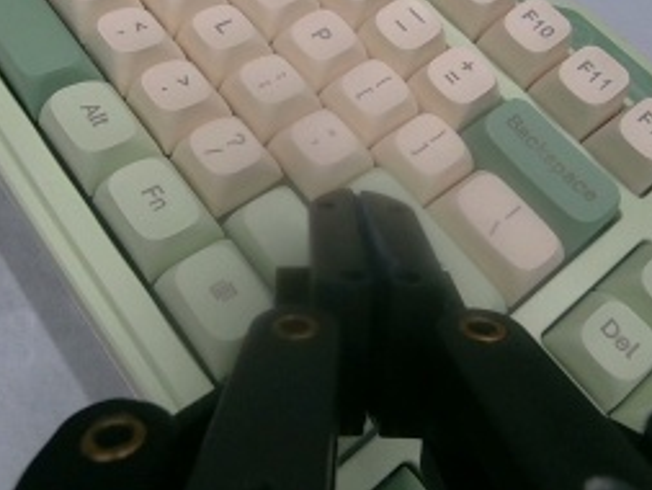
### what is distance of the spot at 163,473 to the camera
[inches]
2.2 inches

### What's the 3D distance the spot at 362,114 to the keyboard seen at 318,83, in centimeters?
1.4 centimeters

